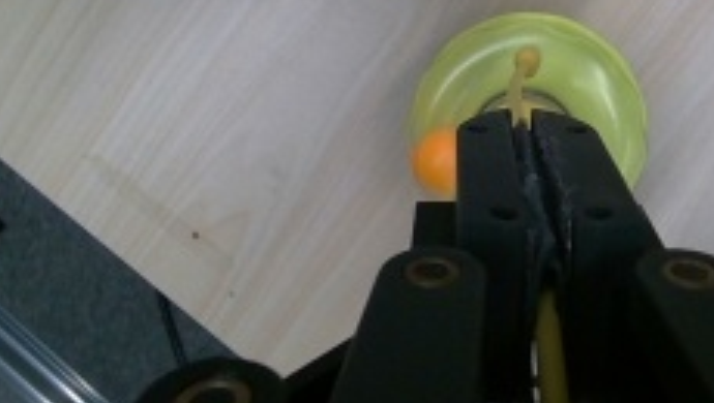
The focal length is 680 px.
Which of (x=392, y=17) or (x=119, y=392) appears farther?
(x=119, y=392)

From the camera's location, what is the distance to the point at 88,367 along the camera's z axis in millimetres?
1167

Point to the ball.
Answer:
[436, 162]

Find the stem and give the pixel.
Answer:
(519, 66)

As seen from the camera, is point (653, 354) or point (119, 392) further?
point (119, 392)

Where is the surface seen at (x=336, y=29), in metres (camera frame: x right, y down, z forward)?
(-0.008, -0.077, 0.299)

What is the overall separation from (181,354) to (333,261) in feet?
2.808

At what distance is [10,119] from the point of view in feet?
1.171

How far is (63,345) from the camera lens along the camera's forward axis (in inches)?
46.20

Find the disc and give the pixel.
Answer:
[597,82]

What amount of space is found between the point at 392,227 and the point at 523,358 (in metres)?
0.221

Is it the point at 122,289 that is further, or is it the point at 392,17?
the point at 122,289

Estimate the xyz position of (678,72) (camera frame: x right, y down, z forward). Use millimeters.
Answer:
(133, -53, 259)

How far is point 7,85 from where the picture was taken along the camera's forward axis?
0.354 meters

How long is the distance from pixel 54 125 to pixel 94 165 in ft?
0.093

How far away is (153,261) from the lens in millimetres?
347

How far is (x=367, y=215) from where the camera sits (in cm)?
31.0

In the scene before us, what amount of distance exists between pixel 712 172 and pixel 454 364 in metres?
0.245

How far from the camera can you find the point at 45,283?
3.817 feet

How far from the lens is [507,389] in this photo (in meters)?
0.087
